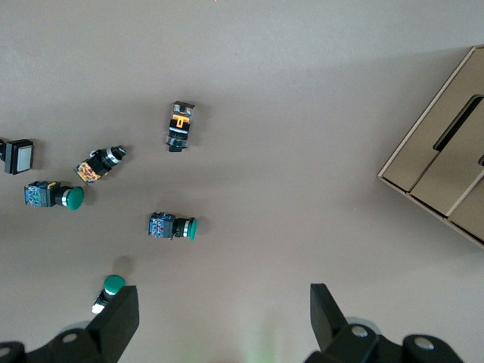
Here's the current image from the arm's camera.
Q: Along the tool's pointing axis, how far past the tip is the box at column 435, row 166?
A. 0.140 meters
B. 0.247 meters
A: B. 0.247 meters
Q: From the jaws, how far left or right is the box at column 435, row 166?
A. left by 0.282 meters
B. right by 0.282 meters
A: B. right by 0.282 meters
